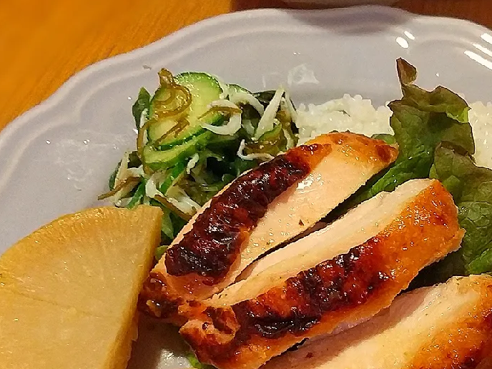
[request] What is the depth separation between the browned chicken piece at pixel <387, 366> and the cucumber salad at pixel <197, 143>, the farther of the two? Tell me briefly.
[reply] Approximately 5.4 centimeters.
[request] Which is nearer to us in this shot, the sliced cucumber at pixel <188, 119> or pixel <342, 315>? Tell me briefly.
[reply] Pixel <342, 315> sits closer.
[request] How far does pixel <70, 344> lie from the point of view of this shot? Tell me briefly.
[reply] Pixel <70, 344> sits about 26.0 centimeters away.
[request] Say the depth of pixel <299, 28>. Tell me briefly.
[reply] I'd estimate 34.2 centimeters.
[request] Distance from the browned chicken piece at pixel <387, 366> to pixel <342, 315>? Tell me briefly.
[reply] 1.8 centimeters
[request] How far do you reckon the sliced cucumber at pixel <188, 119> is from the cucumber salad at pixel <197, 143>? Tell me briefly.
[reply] Close to 0.8 centimeters.
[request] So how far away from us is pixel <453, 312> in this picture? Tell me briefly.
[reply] Its depth is about 26.4 centimeters.
